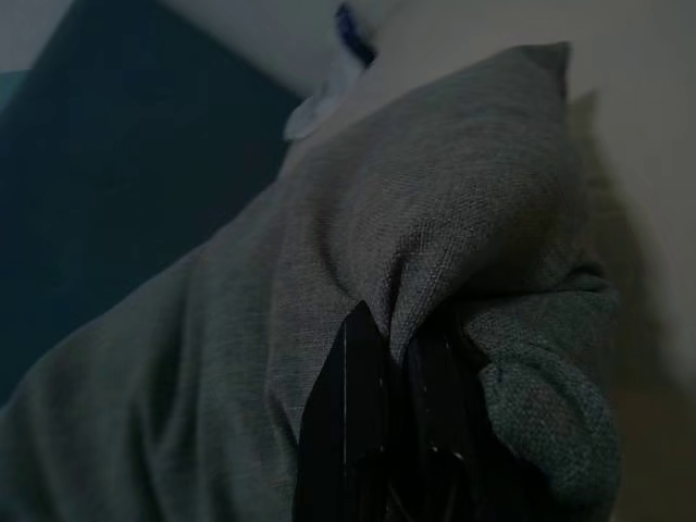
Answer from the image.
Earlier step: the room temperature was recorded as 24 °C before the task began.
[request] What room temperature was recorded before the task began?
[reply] 24 °C
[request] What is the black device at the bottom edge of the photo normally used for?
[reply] It is normally used for gripping and holding objects.
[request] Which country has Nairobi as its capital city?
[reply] Kenya
[request] Camera distance of the spot at pixel (139,46)? Roughly is fine.
[reply] about 909 mm
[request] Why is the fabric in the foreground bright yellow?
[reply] The fabric in the foreground is not bright yellow; it appears greyish.
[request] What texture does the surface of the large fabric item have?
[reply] A visible woven texture
